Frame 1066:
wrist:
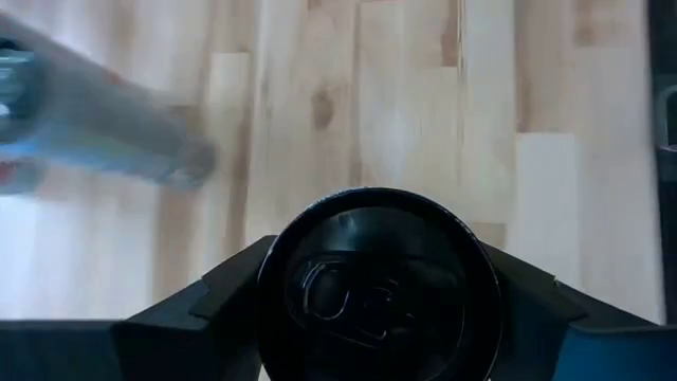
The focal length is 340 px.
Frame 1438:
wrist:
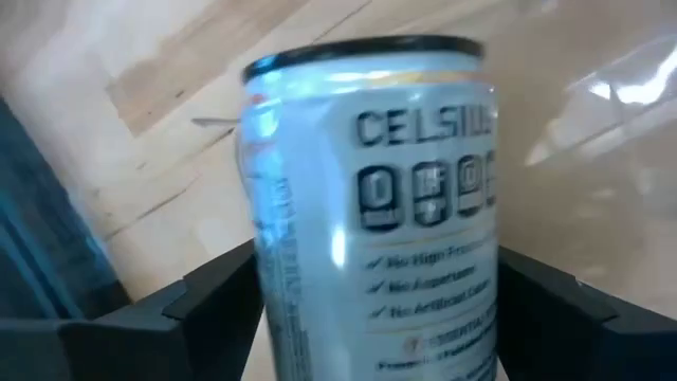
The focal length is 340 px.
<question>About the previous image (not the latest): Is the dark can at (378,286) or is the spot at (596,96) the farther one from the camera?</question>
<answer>The spot at (596,96).</answer>
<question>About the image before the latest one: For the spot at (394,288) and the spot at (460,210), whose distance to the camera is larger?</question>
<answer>The spot at (460,210).</answer>
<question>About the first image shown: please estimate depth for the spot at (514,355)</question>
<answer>75 mm.</answer>
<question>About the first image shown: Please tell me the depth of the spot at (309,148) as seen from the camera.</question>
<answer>298 mm.</answer>
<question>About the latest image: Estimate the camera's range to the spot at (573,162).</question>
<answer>98 mm.</answer>
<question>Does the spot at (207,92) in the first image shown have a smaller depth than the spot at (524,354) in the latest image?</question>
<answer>Nope.</answer>
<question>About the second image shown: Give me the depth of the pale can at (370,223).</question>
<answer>60 mm.</answer>
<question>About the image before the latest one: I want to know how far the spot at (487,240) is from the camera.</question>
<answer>266 mm.</answer>
